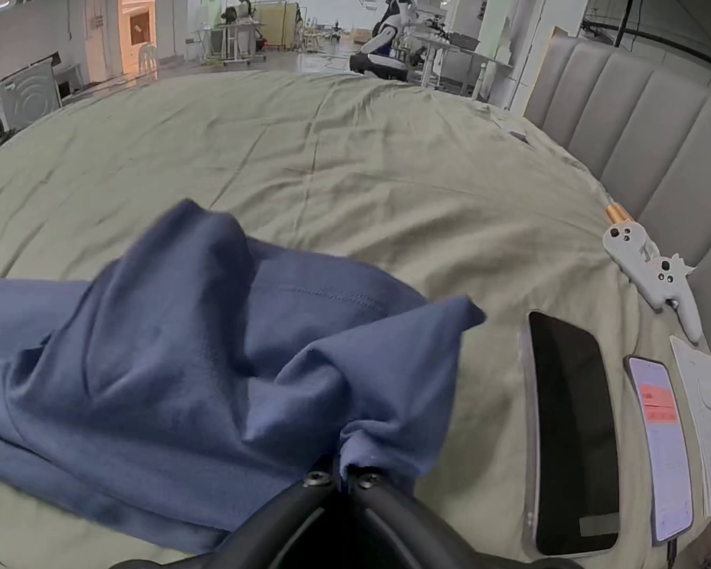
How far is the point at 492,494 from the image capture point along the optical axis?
11.7 centimetres

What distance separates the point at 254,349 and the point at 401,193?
0.701ft

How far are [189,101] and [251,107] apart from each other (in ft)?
0.569

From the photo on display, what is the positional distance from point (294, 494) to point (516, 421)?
0.135 m

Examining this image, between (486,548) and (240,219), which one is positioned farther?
(240,219)

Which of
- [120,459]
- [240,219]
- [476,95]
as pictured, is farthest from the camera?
[476,95]

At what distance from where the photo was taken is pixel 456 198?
0.304 m

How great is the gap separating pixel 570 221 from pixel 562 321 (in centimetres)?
22.5

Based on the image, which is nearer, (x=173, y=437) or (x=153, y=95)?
(x=173, y=437)

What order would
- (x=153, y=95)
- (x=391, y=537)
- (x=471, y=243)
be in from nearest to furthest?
1. (x=391, y=537)
2. (x=471, y=243)
3. (x=153, y=95)

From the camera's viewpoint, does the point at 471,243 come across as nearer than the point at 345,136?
Yes

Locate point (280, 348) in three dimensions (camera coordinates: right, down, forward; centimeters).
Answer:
(-3.7, 3.1, 14.5)

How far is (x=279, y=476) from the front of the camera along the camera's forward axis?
10.3 cm

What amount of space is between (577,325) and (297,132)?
1.279ft

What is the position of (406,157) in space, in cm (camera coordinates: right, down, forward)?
(6.3, -15.9, 35.8)

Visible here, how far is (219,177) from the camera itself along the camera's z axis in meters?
0.274

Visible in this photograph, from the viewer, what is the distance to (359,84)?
2.269 ft

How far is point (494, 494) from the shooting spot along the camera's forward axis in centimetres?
11.6

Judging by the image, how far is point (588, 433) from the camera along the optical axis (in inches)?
5.38

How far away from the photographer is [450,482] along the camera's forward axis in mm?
120

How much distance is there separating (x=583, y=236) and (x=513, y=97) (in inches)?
131.36

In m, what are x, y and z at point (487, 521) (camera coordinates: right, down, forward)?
(0.066, 0.112, 0.107)

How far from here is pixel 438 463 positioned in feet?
0.413
